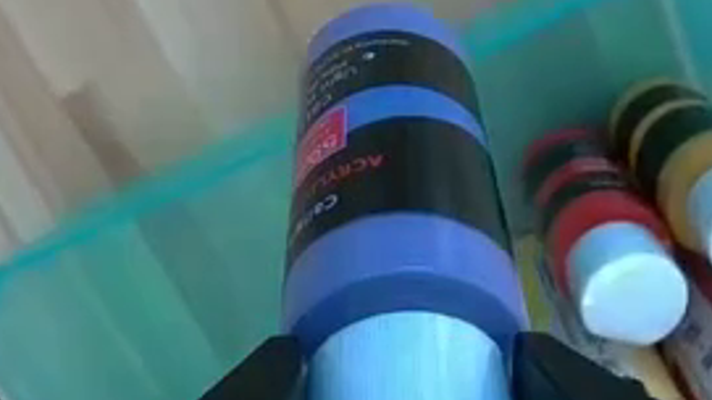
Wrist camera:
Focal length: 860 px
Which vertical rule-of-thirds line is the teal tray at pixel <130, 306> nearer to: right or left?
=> left
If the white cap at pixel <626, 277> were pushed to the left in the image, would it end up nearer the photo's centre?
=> yes
